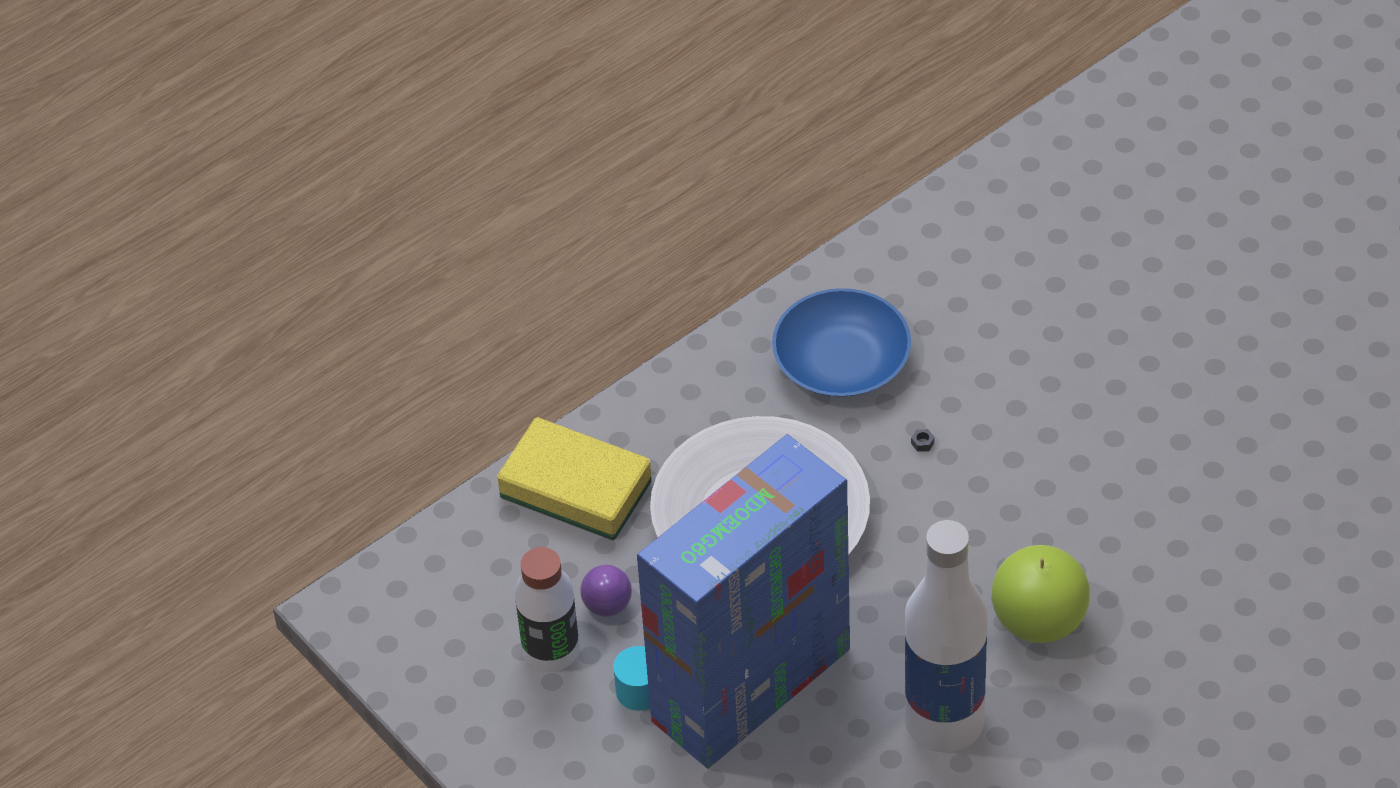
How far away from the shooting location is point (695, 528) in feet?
9.256

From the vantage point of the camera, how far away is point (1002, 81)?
14.262ft

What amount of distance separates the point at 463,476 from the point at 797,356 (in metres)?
0.912

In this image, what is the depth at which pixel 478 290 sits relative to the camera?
13.740 feet

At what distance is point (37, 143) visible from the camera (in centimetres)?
434.6

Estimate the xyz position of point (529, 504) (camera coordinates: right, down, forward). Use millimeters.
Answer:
(-135, 87, 3104)

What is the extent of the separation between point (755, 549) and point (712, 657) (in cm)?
9.5

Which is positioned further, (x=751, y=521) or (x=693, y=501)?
(x=693, y=501)

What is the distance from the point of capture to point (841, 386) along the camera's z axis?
316.7 centimetres

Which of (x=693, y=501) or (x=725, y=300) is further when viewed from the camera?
(x=725, y=300)

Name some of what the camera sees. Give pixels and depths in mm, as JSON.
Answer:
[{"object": "bowl", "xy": [841, 342], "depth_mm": 3196}, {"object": "nut", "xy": [922, 435], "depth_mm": 3133}]

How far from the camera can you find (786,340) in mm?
3188

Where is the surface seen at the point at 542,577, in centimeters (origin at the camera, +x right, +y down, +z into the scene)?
(-11.7, 13.7, 292.9)

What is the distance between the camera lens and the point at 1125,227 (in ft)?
10.717

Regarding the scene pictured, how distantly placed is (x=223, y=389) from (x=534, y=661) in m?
1.191

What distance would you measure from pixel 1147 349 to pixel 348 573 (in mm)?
670

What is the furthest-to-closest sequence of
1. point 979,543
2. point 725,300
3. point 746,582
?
1. point 725,300
2. point 979,543
3. point 746,582

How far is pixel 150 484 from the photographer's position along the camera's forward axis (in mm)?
4042
